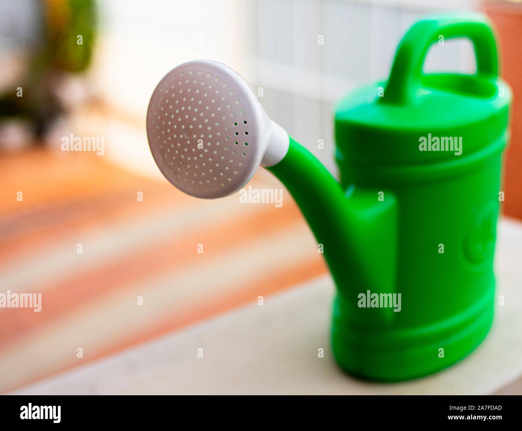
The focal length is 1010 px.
The true width of the white sprinkler head is 4 inches.
The breadth of the watering can lid is about 5 inches.
Seen from the camera, the white sprinkler head lies at a depth of 35 inches.
